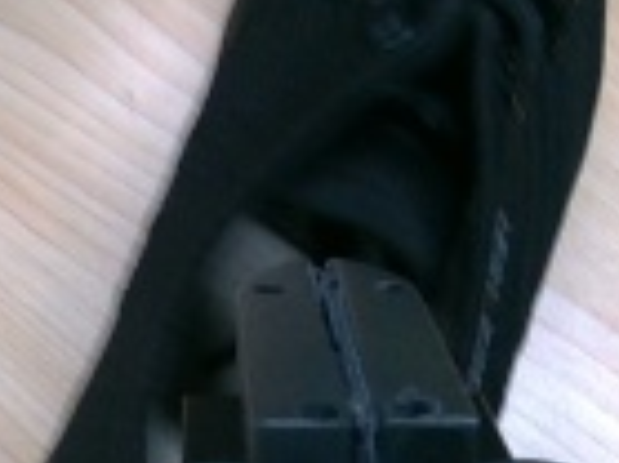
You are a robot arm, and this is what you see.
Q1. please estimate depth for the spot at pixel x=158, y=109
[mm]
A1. 263 mm.

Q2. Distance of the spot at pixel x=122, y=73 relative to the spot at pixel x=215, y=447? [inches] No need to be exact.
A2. 8 in.

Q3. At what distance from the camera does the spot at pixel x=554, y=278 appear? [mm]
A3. 267 mm.

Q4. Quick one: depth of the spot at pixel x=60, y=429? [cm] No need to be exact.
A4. 22 cm.

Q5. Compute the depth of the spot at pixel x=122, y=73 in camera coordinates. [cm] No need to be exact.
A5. 27 cm.

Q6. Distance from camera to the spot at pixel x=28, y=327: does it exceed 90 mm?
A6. Yes.

